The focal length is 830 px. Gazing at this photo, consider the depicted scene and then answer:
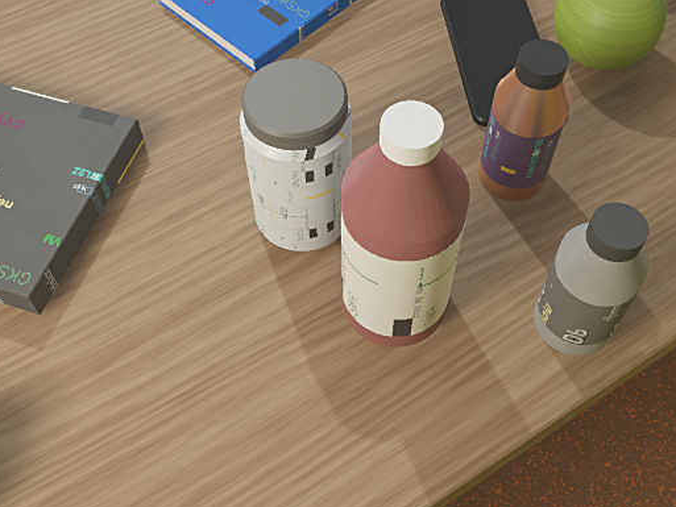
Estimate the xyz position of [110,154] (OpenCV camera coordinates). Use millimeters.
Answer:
(-159, -69, 577)

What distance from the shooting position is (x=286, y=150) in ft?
1.552

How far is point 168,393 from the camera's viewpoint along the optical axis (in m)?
0.511

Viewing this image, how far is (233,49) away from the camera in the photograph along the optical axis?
655mm

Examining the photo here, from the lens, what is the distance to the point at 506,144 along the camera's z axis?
538 millimetres

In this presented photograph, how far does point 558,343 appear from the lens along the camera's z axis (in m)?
0.517

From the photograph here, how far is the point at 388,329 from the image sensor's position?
0.507m

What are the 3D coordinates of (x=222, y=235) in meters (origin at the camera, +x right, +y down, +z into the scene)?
(-0.080, -0.013, 0.571)

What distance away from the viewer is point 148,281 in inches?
21.76

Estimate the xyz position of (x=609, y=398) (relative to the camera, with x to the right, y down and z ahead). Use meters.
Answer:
(0.370, 0.197, 1.145)

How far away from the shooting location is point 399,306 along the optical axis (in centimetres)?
47.9

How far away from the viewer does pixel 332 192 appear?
51.3cm
